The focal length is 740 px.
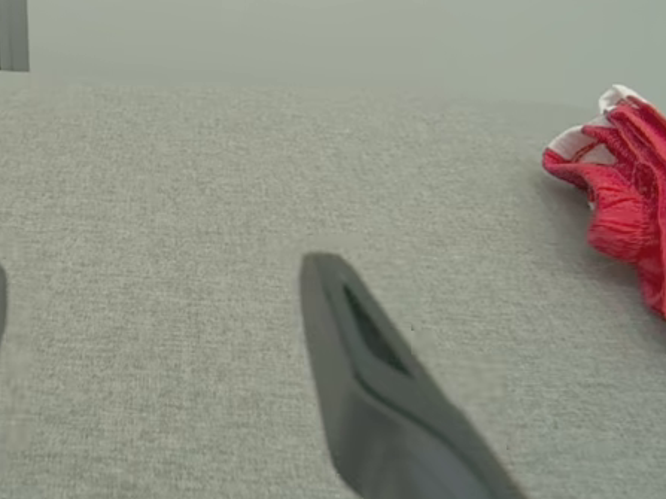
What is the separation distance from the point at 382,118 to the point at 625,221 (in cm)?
15.7

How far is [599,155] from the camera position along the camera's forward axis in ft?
1.316

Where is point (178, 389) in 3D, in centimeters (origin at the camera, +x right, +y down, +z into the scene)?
(-4.9, 4.5, 23.5)

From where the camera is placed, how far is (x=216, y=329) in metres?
0.260

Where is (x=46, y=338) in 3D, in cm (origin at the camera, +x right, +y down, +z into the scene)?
(-9.4, 3.1, 23.5)

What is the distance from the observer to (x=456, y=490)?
0.251 feet

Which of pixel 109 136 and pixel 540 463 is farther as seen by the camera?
pixel 109 136

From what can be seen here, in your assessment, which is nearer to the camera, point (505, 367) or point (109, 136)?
point (505, 367)

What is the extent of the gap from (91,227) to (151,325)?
6.2 centimetres

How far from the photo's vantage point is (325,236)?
1.056ft

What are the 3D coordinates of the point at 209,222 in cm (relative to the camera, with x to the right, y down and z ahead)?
(-5.1, -1.1, 31.1)

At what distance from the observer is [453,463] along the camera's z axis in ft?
0.260

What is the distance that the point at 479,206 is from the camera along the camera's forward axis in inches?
14.61

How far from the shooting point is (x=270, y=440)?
23.0 centimetres

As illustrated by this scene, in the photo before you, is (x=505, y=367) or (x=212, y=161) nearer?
(x=505, y=367)

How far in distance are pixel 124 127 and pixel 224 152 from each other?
5.5 centimetres

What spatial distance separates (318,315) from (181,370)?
15.0 cm

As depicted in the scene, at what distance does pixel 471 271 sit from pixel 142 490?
171mm

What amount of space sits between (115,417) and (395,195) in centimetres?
18.9

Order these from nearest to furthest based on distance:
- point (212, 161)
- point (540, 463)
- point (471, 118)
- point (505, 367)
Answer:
1. point (540, 463)
2. point (505, 367)
3. point (212, 161)
4. point (471, 118)

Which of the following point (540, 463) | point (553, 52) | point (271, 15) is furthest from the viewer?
point (553, 52)

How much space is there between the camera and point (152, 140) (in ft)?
1.190

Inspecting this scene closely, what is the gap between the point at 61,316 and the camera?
24.5 cm
